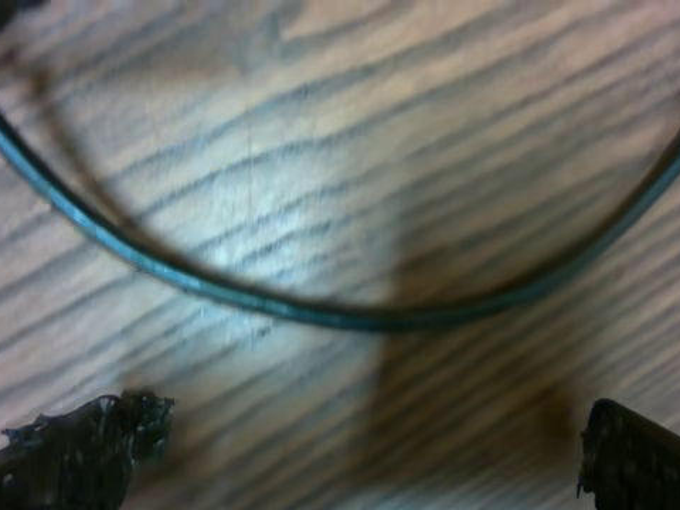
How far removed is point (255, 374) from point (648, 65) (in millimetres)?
112

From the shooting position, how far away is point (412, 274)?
101mm

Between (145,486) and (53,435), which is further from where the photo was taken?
(145,486)

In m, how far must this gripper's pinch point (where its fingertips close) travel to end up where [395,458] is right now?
0.014

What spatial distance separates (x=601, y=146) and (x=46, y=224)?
124 millimetres

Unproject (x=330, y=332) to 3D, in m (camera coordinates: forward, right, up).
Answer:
(0.102, -0.002, -0.017)

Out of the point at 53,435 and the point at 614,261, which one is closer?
the point at 53,435

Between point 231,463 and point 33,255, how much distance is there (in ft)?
0.207

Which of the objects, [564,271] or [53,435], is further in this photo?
[564,271]

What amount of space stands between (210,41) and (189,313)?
0.060 metres

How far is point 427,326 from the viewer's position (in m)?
0.101

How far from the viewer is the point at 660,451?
0.069 m

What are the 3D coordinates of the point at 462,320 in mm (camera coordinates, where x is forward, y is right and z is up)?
(101, 27, -15)

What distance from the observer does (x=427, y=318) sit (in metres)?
0.101

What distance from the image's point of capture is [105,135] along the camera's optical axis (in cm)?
10.3

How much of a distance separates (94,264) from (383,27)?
0.082 meters

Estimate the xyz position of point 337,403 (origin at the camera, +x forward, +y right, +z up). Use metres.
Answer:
(0.101, 0.000, -0.033)

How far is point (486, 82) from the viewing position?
3.95 inches

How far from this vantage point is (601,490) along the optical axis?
0.086 meters

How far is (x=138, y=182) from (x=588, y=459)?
0.112m

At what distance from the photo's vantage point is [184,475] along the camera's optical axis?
0.336 ft

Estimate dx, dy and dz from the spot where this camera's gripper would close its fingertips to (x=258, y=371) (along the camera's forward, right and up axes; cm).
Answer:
(0.7, -2.3, 0.9)

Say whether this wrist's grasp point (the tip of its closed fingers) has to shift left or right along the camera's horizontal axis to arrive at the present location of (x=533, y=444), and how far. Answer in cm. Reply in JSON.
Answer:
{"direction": "right", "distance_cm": 3.8}

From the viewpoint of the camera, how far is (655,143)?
0.099 meters
